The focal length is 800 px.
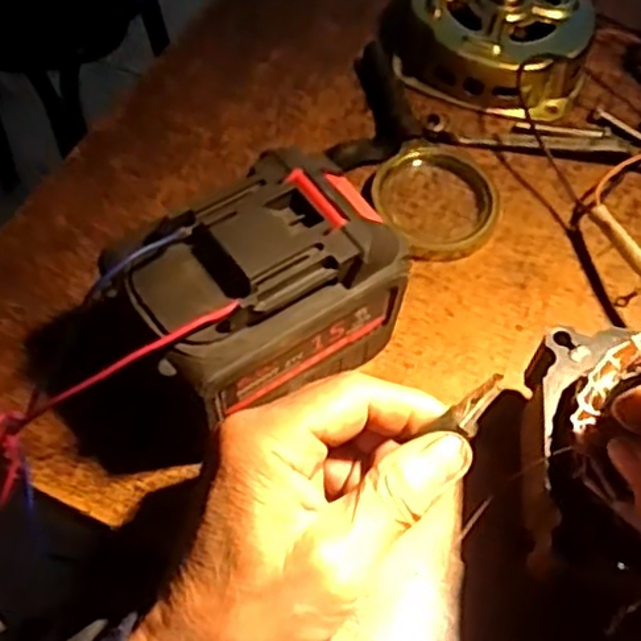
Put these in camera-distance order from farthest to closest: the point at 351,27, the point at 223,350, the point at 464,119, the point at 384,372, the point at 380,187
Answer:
the point at 351,27
the point at 464,119
the point at 380,187
the point at 384,372
the point at 223,350

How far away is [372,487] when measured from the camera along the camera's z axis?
267mm

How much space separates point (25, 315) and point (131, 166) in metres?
0.106

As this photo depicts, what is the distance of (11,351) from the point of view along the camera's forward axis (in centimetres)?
37.8

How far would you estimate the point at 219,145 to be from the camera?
17.89 inches

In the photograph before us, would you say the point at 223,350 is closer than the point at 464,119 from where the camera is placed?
Yes

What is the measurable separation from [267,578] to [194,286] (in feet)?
0.391

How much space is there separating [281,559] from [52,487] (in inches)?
5.23

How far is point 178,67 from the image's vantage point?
486mm

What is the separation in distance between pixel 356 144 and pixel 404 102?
0.036m

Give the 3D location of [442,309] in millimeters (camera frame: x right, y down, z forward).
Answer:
(62, -5, 401)

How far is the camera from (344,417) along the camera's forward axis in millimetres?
275

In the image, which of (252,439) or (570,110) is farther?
(570,110)

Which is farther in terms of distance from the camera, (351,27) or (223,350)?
(351,27)

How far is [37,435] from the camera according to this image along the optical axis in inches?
13.85

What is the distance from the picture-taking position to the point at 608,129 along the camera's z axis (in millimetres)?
461

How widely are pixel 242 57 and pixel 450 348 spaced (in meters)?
0.230

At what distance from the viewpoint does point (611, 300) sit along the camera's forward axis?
408 mm

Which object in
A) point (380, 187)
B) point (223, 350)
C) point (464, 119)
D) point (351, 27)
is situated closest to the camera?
point (223, 350)

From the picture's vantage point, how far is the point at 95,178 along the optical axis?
1.426 ft

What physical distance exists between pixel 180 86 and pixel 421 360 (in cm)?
22.4

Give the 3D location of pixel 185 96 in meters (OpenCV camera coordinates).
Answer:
(-0.079, -0.130, 0.472)

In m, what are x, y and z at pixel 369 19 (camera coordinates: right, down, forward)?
(0.032, -0.193, 0.522)
